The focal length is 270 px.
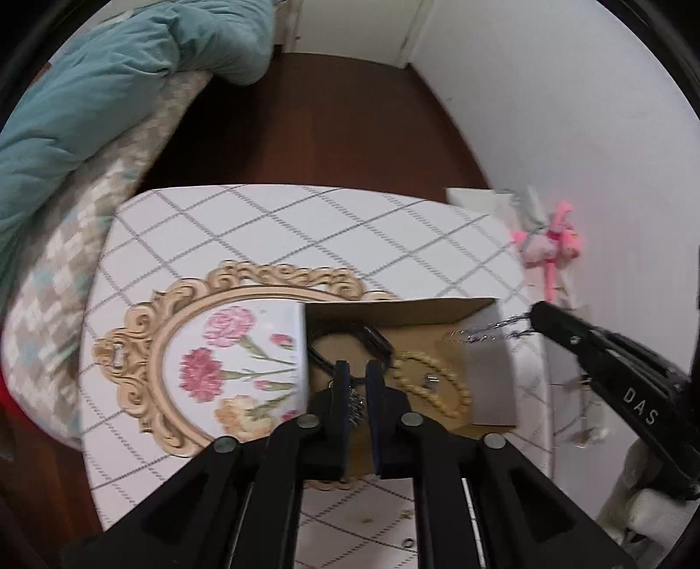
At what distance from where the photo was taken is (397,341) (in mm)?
256

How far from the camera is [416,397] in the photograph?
0.790ft

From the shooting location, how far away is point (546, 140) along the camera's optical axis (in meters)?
0.629

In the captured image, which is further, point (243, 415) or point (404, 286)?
point (404, 286)

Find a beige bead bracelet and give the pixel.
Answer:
(438, 385)

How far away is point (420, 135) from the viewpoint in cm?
114.5

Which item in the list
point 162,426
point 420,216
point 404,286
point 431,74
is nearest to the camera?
point 162,426

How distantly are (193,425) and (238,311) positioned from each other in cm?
11.6

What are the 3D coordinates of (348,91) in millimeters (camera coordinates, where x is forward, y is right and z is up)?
(1178, -25, 1149)

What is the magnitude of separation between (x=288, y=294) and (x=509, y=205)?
818 millimetres

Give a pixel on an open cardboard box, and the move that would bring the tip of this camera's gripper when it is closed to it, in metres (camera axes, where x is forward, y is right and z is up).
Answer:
(455, 309), offset (0.099, 0.093, 0.024)

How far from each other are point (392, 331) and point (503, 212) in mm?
717

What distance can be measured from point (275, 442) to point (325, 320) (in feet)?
0.501

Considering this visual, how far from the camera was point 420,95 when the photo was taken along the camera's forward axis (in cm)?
136.8

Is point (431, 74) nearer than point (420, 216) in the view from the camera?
No

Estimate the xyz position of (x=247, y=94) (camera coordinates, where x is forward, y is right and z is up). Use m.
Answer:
(1.008, -0.541, 1.044)

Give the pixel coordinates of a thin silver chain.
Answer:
(481,335)

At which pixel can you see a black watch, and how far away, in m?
(372, 339), 0.223 m

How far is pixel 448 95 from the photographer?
1151 millimetres

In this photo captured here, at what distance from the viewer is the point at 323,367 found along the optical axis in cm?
22.6

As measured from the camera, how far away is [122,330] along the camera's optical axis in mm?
195
